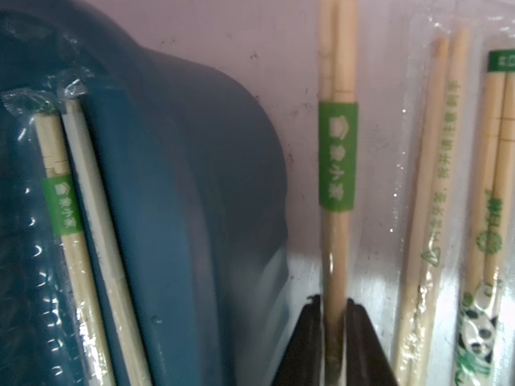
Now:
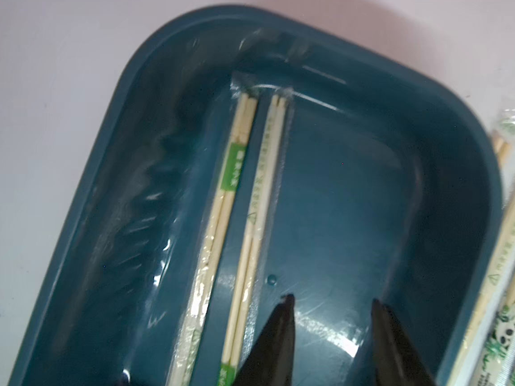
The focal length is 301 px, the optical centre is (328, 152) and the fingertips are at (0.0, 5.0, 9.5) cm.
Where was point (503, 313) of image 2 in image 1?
[466, 306]
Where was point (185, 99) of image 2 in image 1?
out of view
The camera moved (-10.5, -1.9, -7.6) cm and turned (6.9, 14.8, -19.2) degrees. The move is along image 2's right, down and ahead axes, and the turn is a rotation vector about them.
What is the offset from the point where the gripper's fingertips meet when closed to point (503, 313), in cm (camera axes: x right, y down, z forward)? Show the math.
Same point in image 1: (466, 306)
Lens distortion: small
With the camera's turn undone = (466, 306) rotated by (-6.9, -14.8, 19.2) degrees = (325, 369)
Shift in x = 325 - 503 = -178 px
Pixels from centre = 325 - 328 = -3 px
Depth = (focal length * move right - pixels from centre * move ahead) / shift = (301 * (-10.5) - (-3) * (-7.6)) / (-178) = (-3160.5 - 22.8) / (-178) = -3183.3 / (-178) = 17.9 cm
Right of the camera: about 10.4 cm
Down from the camera: about 9.0 cm
From the fingertips = (right, down, depth) - fingertips = (10.4, 9.0, 17.9) - (0.0, 5.0, 9.5) = (10.4, 4.0, 8.4) cm
Would the fingertips close on that exact spot? no
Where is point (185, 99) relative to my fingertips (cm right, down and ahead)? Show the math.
Same point in image 1: out of view, so can't triangulate
Estimated depth: about 16.0 cm
Right of the camera: about -7.6 cm
Down from the camera: about -2.6 cm
From the fingertips = (right, down, depth) - fingertips = (-7.6, -2.6, 16.0) - (0.0, 5.0, 9.5) = (-7.6, -7.6, 6.5) cm
Would the fingertips close on that exact spot? no
